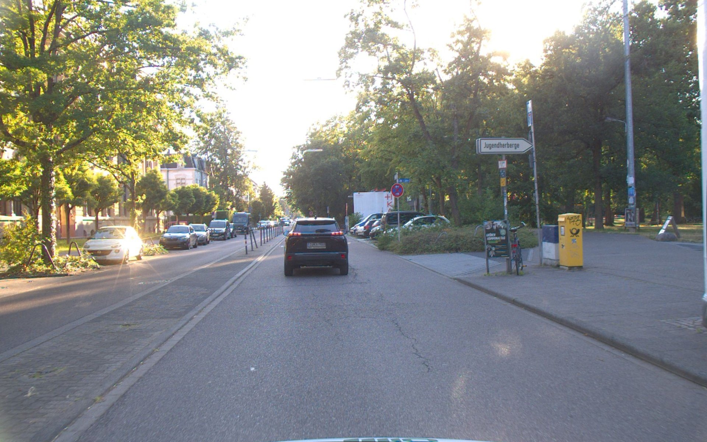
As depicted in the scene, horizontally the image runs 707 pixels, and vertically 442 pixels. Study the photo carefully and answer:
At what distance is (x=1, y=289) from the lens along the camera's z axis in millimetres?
15373

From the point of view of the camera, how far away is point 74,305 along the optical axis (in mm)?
11598

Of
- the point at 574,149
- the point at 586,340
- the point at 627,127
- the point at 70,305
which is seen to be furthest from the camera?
the point at 574,149

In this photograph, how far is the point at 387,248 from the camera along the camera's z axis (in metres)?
28.2

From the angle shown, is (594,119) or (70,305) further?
(594,119)

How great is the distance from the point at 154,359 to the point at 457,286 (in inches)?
315

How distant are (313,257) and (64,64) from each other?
382 inches

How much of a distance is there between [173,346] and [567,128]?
29.9 metres

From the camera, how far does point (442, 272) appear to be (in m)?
16.6

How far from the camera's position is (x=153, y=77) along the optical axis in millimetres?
18491

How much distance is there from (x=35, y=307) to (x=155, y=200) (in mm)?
43996

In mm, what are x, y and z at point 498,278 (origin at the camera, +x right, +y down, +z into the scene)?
(3150, 1321, 13512)

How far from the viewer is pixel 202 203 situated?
7529cm

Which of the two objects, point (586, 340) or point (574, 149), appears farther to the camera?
point (574, 149)

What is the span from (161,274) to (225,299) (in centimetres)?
705

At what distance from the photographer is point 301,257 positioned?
1536 centimetres

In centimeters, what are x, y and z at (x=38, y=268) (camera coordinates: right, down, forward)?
(-1020, 155, 1893)

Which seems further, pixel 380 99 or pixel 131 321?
pixel 380 99

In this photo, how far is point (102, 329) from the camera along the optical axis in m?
8.38

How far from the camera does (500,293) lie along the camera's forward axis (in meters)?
11.5

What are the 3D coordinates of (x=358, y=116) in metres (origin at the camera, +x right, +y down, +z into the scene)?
(-0.06, -6.12, 37.94)

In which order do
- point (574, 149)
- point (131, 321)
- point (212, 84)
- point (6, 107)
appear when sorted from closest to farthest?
point (131, 321), point (6, 107), point (212, 84), point (574, 149)

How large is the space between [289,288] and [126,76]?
8233 millimetres
